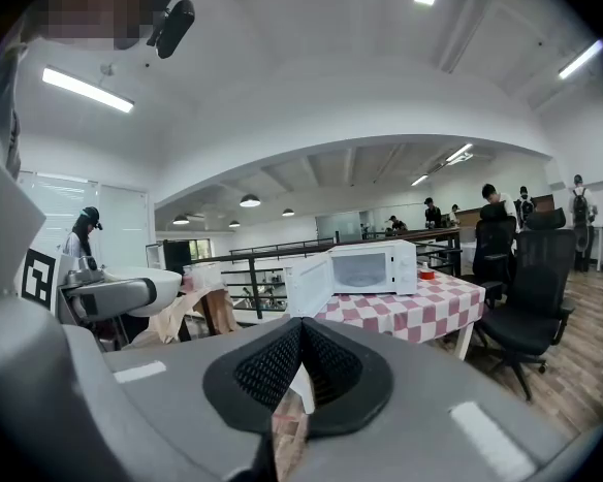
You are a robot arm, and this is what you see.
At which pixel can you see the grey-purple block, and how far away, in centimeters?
No grey-purple block in this image

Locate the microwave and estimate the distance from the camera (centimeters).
(362, 269), 100 centimetres

